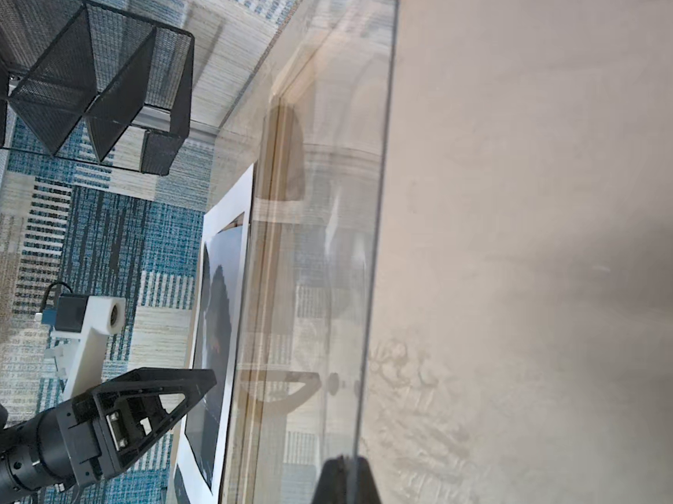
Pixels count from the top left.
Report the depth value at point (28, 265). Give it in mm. It's about 751 mm away.
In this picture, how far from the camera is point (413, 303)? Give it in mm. Looks like 176 mm.
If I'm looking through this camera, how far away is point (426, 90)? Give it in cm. The camera is 19.0 cm from point (426, 90).
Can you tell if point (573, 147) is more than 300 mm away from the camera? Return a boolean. False
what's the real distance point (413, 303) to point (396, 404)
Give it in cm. They're about 4.4 cm apart.
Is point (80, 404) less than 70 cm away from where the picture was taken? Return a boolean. True
